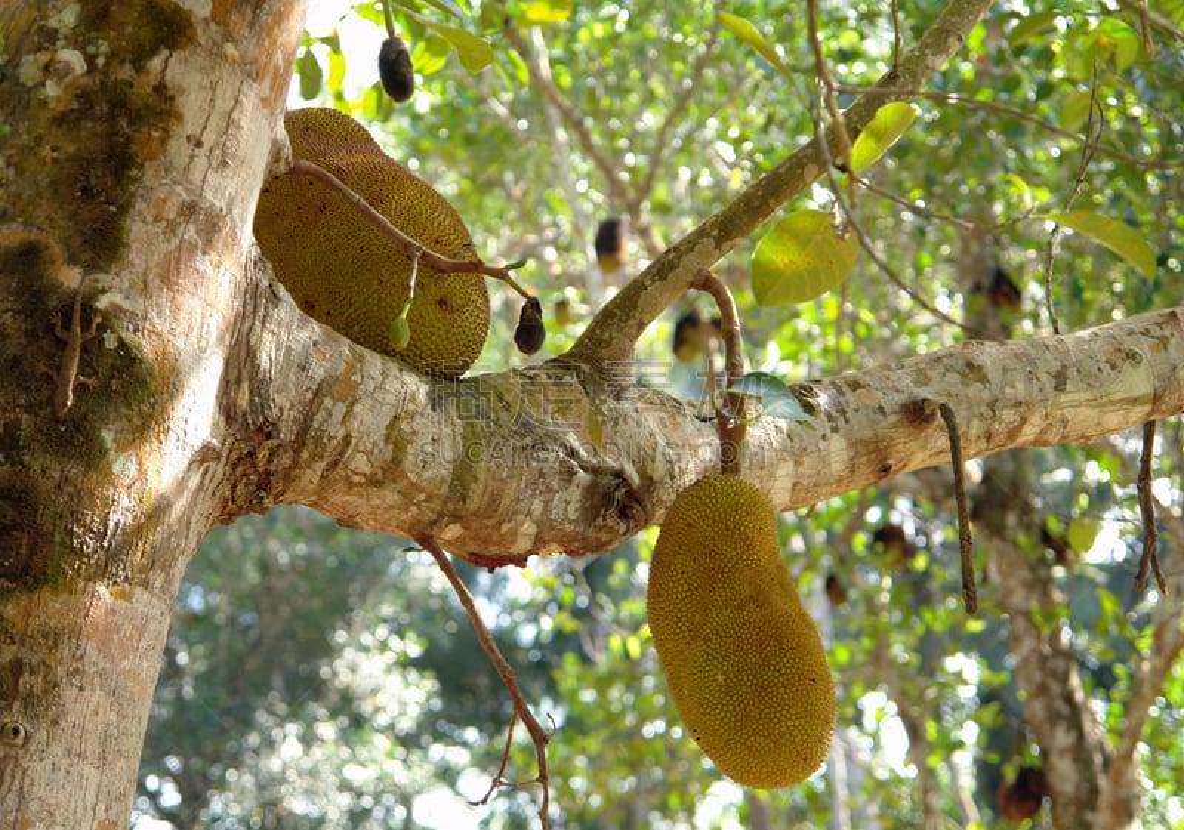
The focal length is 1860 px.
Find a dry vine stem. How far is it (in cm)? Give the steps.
Location: (508, 681)
Opposite edges: (431, 539), (549, 826)
Size in the image = √((549 - 431)² + (826 - 539)²) = 310 px
Physical size ≈ 33.8 cm
Depth = focal length × physical size / size in the image = 1860 × 33.8 / 310 = 202.8 cm
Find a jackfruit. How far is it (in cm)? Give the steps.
Location: (739, 638)
Opposite edges: (694, 484), (780, 786)
Size in the image = √((780 - 694)² + (786 - 484)²) = 314 px
Physical size ≈ 35.0 cm
Depth = focal length × physical size / size in the image = 1860 × 35.0 / 314 = 207.3 cm
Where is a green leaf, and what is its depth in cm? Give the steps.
Location: (1109, 237)
Opposite edges: (1042, 213), (1155, 259)
Size in the image = √((1155 - 1042)² + (259 - 213)²) = 122 px
Physical size ≈ 13.4 cm
Depth = focal length × physical size / size in the image = 1860 × 13.4 / 122 = 204.3 cm
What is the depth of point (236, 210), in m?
1.68
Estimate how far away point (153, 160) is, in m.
1.63
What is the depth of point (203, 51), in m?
1.67
